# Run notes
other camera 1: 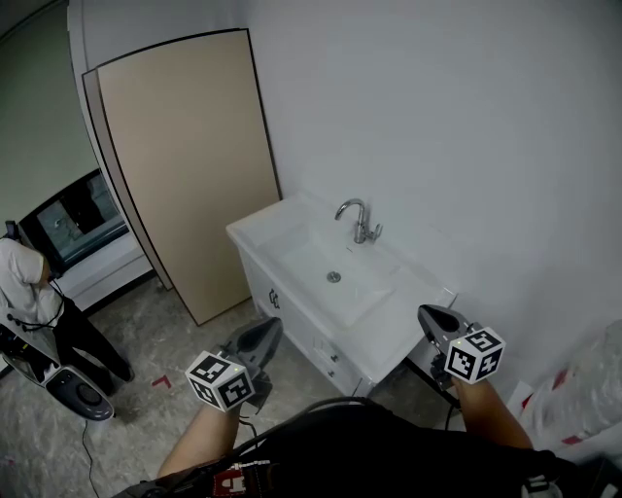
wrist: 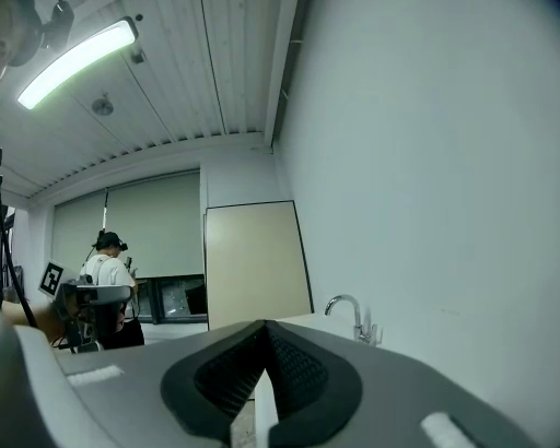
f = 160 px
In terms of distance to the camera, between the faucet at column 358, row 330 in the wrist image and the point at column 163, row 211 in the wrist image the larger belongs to the point at column 163, row 211 in the wrist image.
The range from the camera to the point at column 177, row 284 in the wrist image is 6.4 ft.
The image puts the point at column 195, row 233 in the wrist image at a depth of 6.7 ft.
